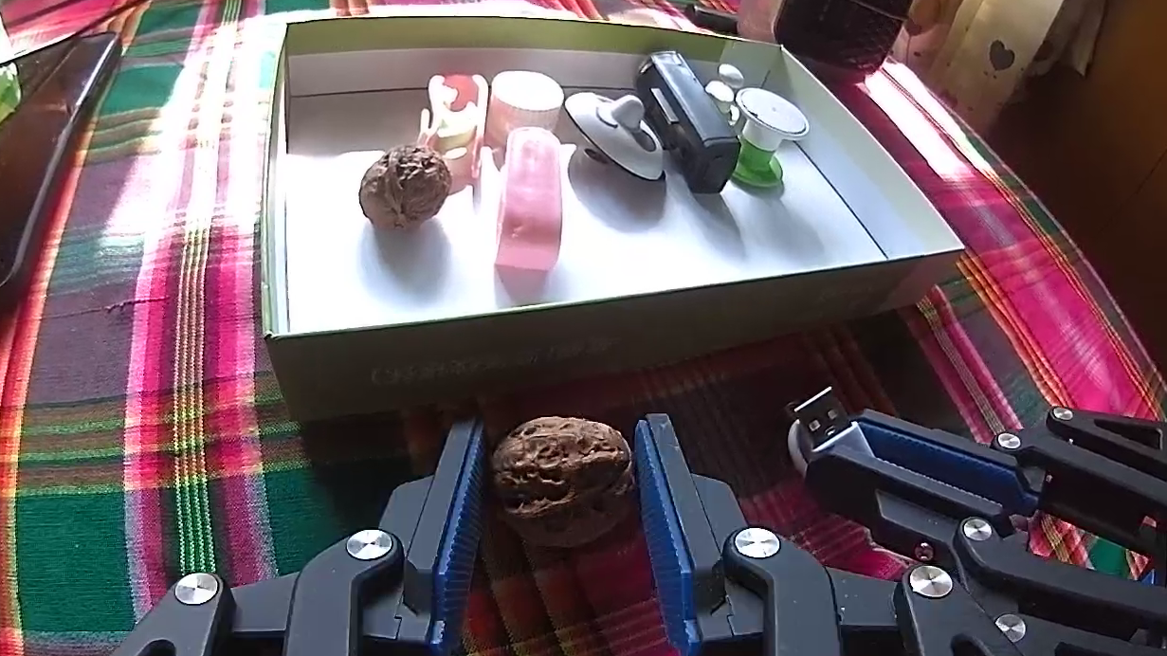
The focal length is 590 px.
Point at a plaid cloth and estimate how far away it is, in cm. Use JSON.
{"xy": [141, 415], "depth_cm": 12.2}
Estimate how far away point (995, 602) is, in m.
0.078
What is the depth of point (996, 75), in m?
0.716
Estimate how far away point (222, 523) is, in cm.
11.2
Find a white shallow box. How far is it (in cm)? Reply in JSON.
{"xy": [442, 325], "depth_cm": 11.9}
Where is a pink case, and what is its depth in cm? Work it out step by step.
Pixel: (531, 171)
Edges: (501, 197), (561, 200)
Size in the image = √((561 − 501)² + (200 − 197)²) = 60 px
Real size ≈ 1.8 cm
Depth = focal length × real size ÷ size in the image = 590 × 1.8 ÷ 60 = 17.7 cm
